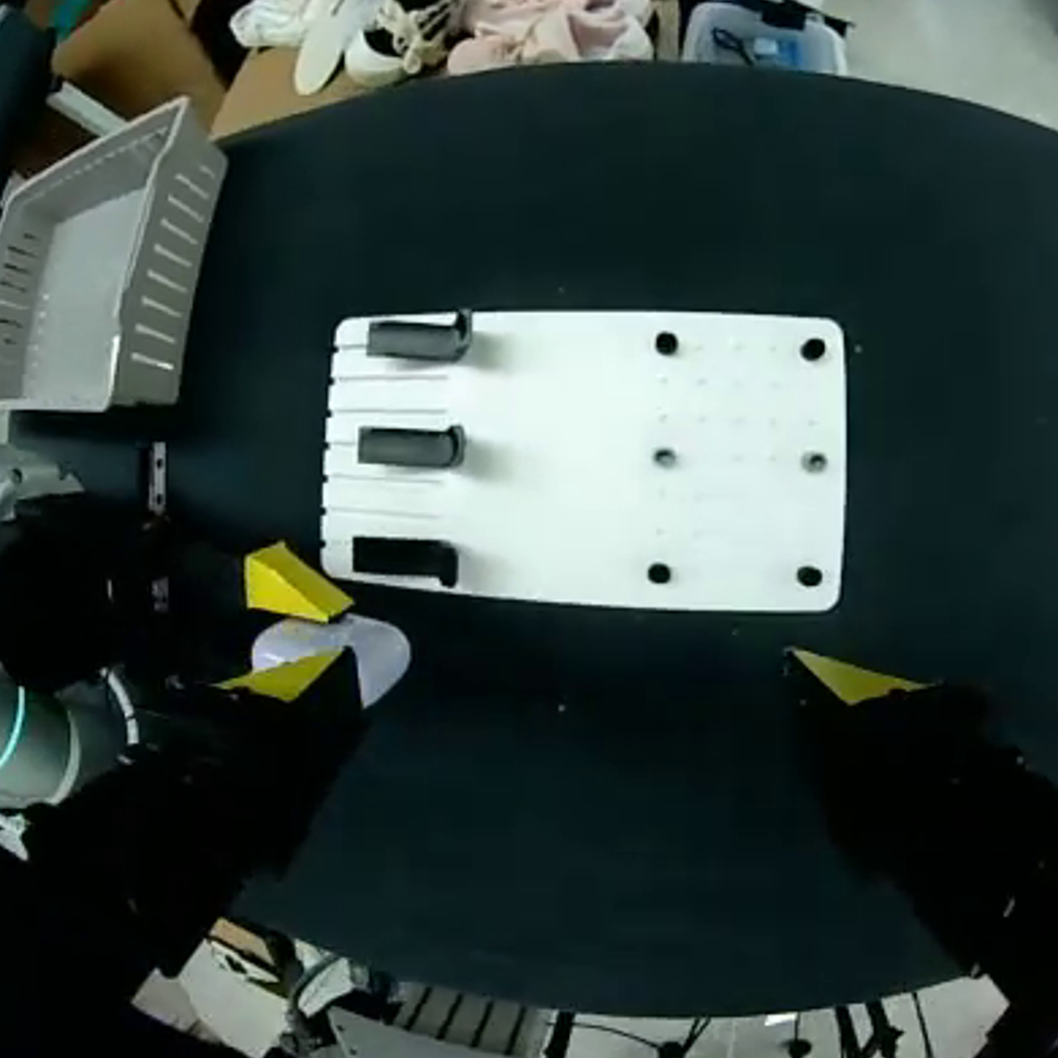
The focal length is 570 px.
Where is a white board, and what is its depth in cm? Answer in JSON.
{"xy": [562, 505], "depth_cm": 30.4}
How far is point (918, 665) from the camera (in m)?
0.272
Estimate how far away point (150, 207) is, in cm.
29.2
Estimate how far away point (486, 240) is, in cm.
33.1
